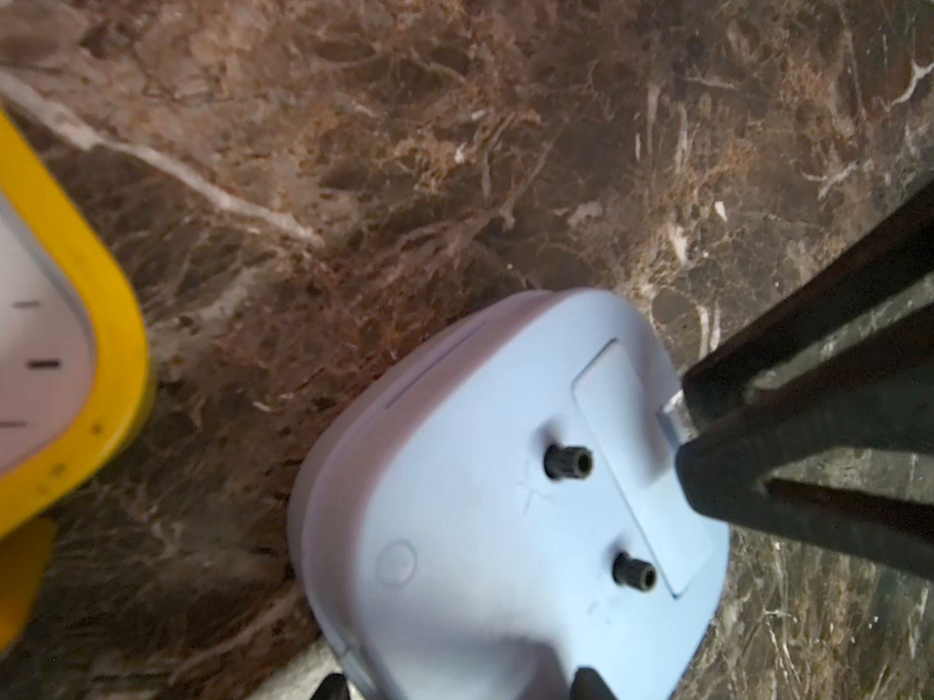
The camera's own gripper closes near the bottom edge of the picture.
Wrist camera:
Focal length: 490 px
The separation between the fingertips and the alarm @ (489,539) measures 3.2 cm.
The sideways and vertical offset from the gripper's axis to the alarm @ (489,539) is 0.6 cm to the right and 3.1 cm up.
